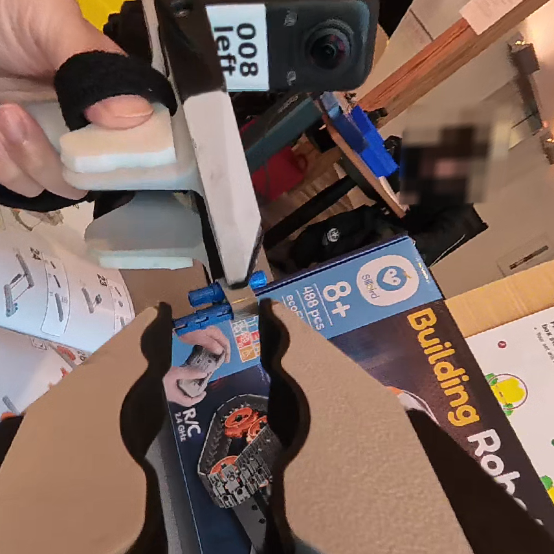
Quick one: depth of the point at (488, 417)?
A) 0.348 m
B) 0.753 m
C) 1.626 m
A
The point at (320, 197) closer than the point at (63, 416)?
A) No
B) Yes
A
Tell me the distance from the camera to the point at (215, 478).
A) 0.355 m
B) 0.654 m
A
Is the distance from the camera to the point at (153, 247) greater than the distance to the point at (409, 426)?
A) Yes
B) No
A
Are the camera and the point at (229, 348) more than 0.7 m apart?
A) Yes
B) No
B
